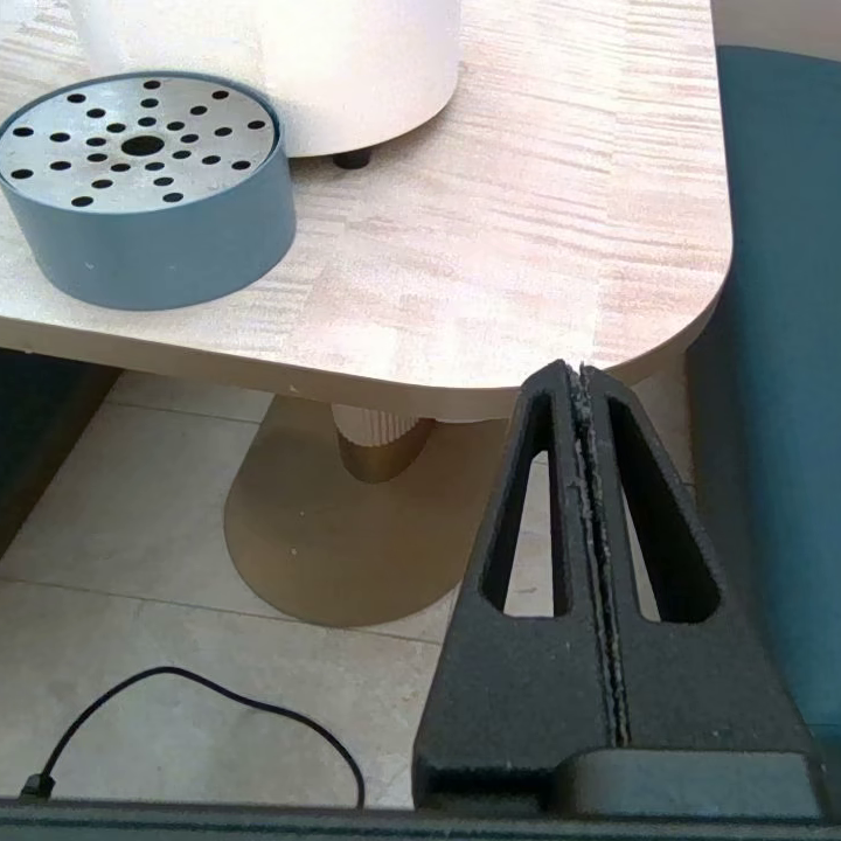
Where would you grab the round blue-grey drip tray at <140, 165>, its right or left side, to pull it in toward the middle of the image?
A: left
B: right
B: right
To push the round blue-grey drip tray at <140, 165> out of the shot without it ever being centred, should the camera turn right or left?
A: right
B: left
A: right
